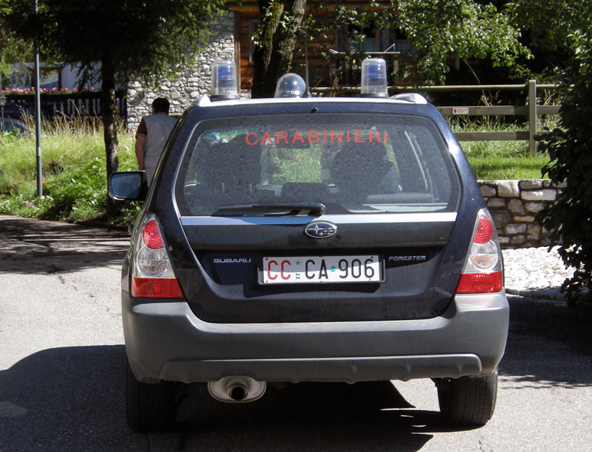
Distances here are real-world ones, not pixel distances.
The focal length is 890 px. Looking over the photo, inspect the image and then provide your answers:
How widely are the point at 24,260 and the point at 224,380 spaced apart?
320 inches

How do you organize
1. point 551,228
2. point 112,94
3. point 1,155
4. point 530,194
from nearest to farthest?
1. point 551,228
2. point 530,194
3. point 112,94
4. point 1,155

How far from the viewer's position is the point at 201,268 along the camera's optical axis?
3977mm

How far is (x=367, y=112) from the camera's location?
168 inches

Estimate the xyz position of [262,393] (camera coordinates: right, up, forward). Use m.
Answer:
(-0.15, -0.77, 4.08)

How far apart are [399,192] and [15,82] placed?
76.1ft

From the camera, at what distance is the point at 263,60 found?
1330 centimetres

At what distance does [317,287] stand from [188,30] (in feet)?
38.4

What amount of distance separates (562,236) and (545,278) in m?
2.28

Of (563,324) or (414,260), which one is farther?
(563,324)

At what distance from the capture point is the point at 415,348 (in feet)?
13.0

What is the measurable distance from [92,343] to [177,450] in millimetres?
2546

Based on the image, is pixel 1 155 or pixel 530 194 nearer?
pixel 530 194

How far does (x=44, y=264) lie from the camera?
11135mm

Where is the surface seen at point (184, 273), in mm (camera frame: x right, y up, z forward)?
(-498, -215, 3980)

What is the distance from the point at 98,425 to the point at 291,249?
1580 millimetres

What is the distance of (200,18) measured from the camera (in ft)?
50.4

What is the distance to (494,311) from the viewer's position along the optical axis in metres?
4.04

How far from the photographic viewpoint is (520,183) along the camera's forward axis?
10.9 meters

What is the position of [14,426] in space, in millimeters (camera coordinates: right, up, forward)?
(-1489, -1061, 4717)

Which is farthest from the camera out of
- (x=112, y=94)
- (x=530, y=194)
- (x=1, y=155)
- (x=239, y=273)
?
(x=1, y=155)

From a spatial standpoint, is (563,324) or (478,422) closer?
(478,422)

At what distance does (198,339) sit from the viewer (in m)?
3.92
